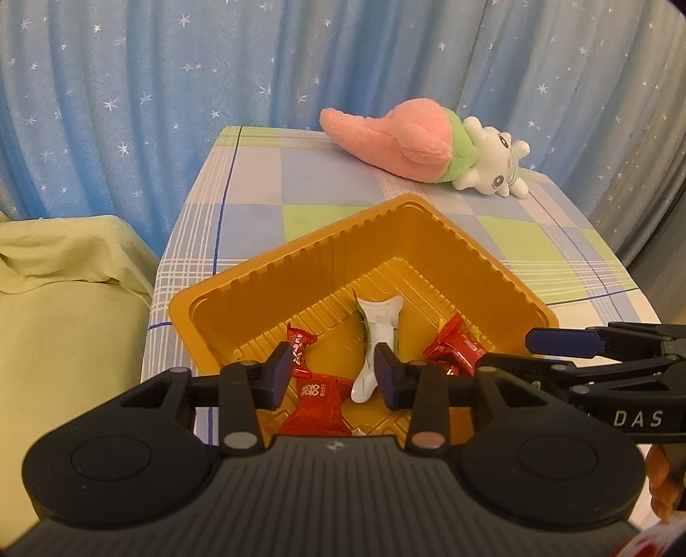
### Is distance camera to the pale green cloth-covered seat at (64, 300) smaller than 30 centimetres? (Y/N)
N

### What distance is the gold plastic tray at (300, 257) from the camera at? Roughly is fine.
26 centimetres

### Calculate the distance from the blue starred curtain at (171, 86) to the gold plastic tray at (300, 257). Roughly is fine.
54 centimetres

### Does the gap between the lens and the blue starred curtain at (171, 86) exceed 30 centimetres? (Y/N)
Y

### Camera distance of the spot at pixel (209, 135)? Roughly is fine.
61 centimetres

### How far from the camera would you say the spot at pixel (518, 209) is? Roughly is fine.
52 centimetres

